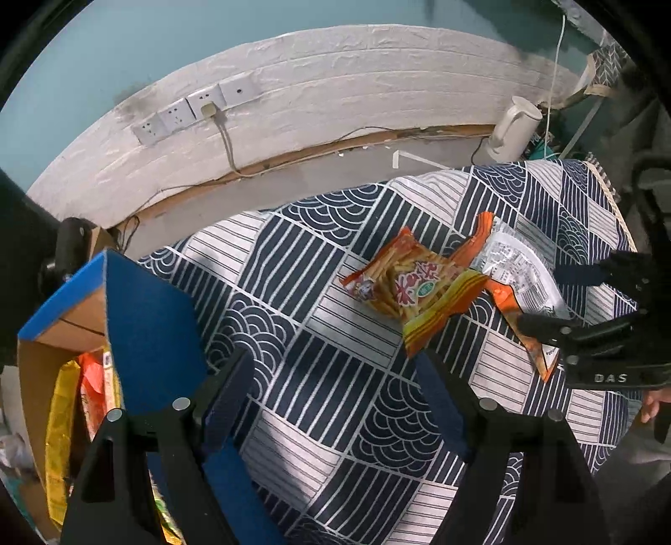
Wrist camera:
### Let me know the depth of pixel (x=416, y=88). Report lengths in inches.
22.2 in.

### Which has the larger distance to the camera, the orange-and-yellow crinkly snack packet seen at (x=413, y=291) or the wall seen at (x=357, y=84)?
The wall.

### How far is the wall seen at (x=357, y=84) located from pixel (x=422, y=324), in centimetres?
66.9 cm.

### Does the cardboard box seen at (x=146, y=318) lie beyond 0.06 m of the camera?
Yes.

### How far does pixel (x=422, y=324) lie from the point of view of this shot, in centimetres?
14.6 cm.

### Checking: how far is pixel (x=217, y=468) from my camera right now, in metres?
0.129 m.

